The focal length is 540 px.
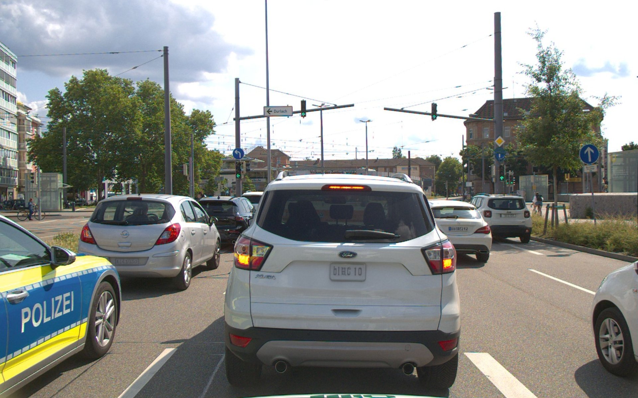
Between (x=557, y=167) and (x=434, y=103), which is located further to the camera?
(x=434, y=103)

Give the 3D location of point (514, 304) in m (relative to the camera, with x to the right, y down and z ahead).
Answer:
(2.76, 1.51, 7.80)

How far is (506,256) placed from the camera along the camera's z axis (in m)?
13.9

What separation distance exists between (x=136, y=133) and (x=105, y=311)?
7854 centimetres

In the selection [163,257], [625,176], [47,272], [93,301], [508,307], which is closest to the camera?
[47,272]

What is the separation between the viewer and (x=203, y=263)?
9974 millimetres

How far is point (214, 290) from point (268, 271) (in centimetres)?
499

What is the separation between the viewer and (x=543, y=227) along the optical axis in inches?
851

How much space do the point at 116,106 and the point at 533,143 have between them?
69.3 metres

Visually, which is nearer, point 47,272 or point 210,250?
point 47,272

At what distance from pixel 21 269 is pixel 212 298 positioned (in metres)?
4.31

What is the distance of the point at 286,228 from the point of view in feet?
11.9

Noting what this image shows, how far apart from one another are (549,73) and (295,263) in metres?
19.2

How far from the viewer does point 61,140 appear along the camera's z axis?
77188 mm

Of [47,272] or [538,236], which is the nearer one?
[47,272]

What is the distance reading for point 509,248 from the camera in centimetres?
1631

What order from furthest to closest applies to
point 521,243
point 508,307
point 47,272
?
1. point 521,243
2. point 508,307
3. point 47,272

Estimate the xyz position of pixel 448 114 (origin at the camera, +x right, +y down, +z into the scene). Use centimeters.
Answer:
(662, -412, 2851)

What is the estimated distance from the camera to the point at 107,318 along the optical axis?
5.13 metres

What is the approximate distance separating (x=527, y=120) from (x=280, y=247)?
1984cm

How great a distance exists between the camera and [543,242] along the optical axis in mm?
18606

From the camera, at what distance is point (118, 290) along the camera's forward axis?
538 centimetres

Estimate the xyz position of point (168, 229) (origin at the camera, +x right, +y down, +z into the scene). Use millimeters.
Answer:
(-2413, 502, 8319)
